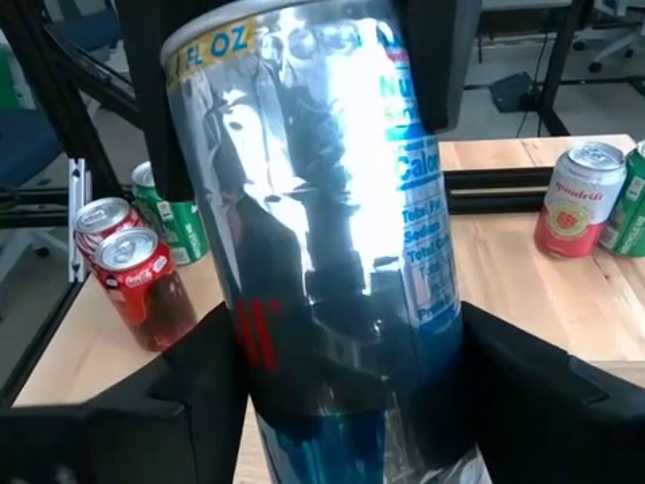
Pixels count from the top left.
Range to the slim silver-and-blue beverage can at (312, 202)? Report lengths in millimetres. ~72 mm
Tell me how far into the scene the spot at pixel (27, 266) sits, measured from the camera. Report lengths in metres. ~1.807 m
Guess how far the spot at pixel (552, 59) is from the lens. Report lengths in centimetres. ~234.8 cm
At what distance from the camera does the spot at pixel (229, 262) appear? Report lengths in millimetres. ~80 mm
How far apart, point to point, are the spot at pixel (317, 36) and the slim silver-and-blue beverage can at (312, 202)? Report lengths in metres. ~0.026 m
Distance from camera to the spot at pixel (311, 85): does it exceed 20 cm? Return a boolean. False
